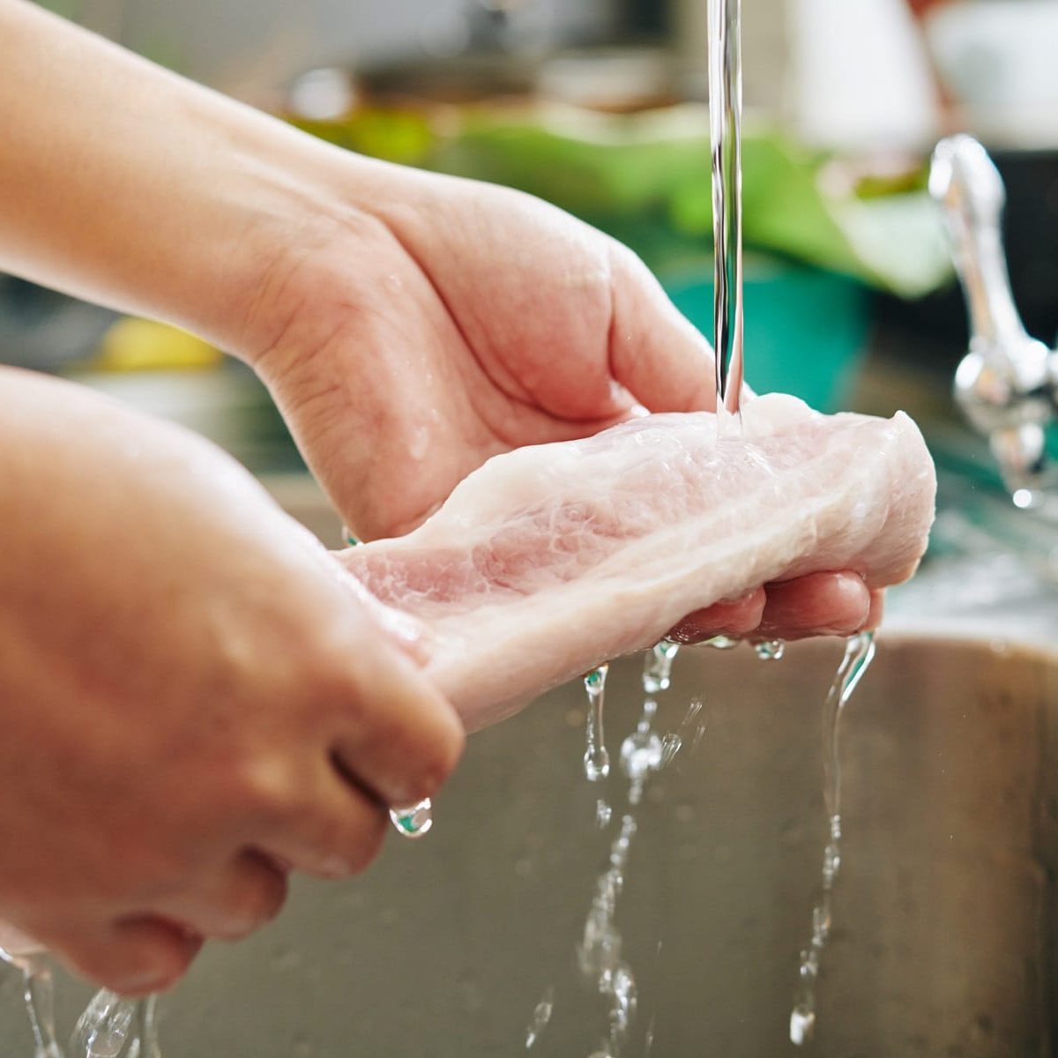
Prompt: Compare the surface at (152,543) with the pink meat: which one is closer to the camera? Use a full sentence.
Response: Of the surface at (152,543) and the pink meat, the camera is closer to the surface at (152,543).

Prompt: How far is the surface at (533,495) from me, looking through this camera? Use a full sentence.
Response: Along the camera's viewing axis, the surface at (533,495) is 54.9 cm out.

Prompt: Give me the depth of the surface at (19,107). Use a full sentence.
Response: In this image, the depth of the surface at (19,107) is roughly 64.7 cm.

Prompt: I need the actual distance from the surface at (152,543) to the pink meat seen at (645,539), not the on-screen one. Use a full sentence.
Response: Going straight from the surface at (152,543) to the pink meat seen at (645,539) covers 14.5 cm.

